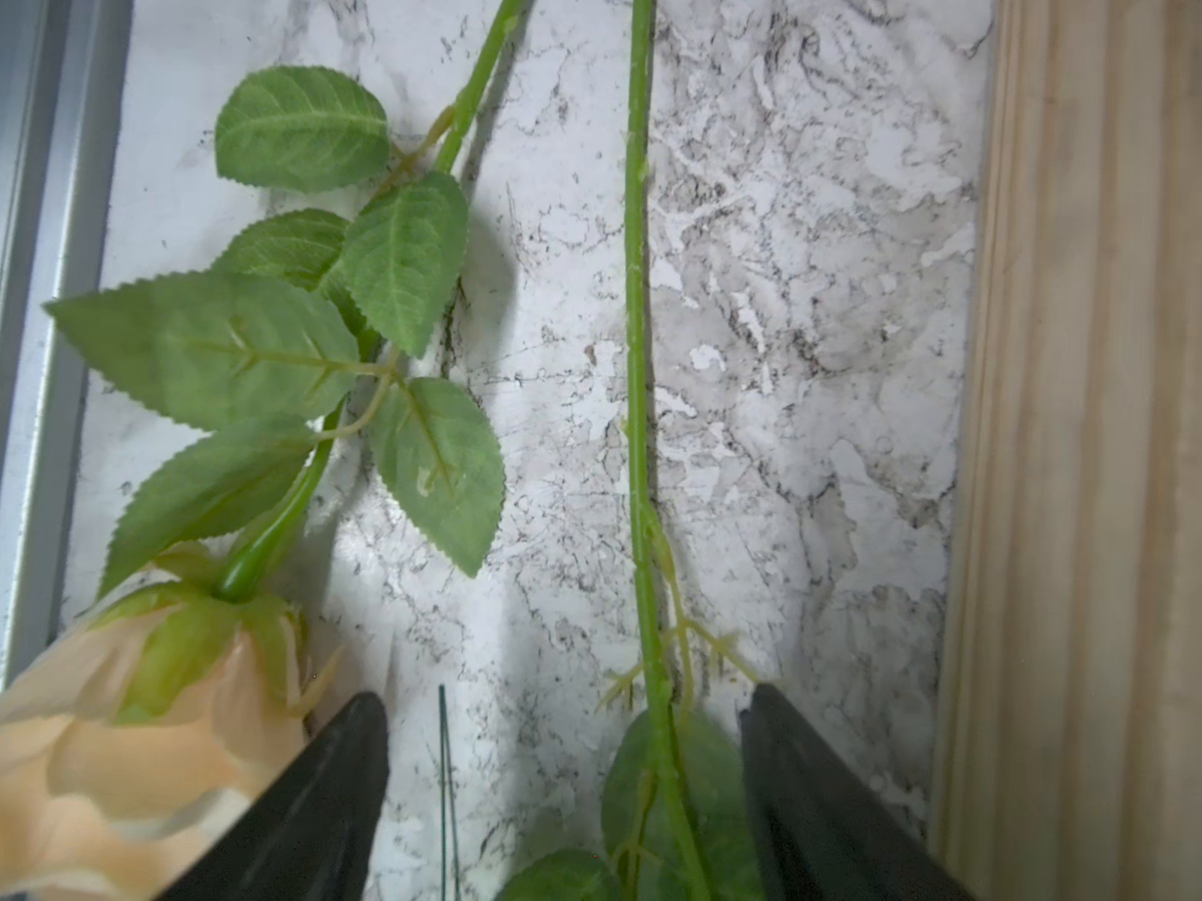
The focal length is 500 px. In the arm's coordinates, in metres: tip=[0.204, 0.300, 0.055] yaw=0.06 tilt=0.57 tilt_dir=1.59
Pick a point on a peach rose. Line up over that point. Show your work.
Peach rose: pixel (93, 749)
Going straight down, the gripper lands at: (561, 652)
Error right in the picture ≈ -0.081 m
Error up in the picture ≈ -0.001 m
Picture right, in the arm's axes = (cos(yaw), sin(yaw)) = (cos(0.06), sin(0.06)) = (0.998, 0.060)
Picture up, in the arm's axes = (-sin(yaw), cos(yaw)) = (-0.060, 0.998)
Move = error right × picture right + error up × picture up = -0.081 × (0.998, 0.060) + (-0.001) × (-0.060, 0.998) = (-0.081, -0.006) m
New position = tip + move = (0.204, 0.300) + (-0.081, -0.006) = (0.123, 0.294) m
Distance to move = √((-0.081)² + (-0.006)²) = 0.081 m
Lined up before the move (within 0.02 m)? 0.081 ≥ 0.02, so no
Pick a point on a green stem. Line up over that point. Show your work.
Green stem: pixel (641, 390)
Going straight down, the gripper lands at: (561, 652)
Error right in the picture ≈ 0.021 m
Error up in the picture ≈ 0.067 m
Picture right, in the arm's axes = (cos(yaw), sin(yaw)) = (cos(0.06), sin(0.06)) = (0.998, 0.060)
Picture up, in the arm's axes = (-sin(yaw), cos(yaw)) = (-0.060, 0.998)
Move = error right × picture right + error up × picture up = 0.021 × (0.998, 0.060) + 0.067 × (-0.060, 0.998) = (0.017, 0.068) m
New position = tip + move = (0.204, 0.300) + (0.017, 0.068) = (0.221, 0.368) m
Distance to move = √(0.017² + 0.068²) = 0.070 m
Lined up before the move (within 0.02 m)? 0.070 ≥ 0.02, so no
